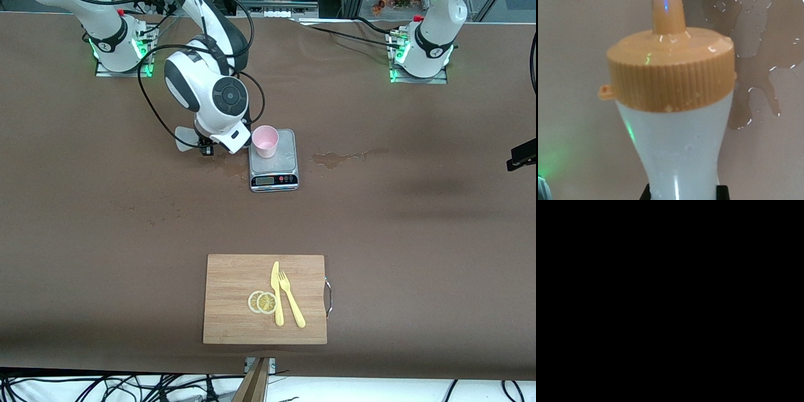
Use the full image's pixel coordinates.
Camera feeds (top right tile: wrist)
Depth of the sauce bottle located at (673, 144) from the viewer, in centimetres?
About 11.5 centimetres from the camera.
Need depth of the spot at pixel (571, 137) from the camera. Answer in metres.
I'd estimate 0.421 metres.
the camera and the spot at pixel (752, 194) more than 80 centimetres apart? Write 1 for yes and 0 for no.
0
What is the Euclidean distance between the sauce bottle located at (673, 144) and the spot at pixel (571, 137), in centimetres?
34.3 centimetres or so.
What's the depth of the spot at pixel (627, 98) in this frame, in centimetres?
The depth is 11.1 centimetres.
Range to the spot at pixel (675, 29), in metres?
Its depth is about 0.111 metres.
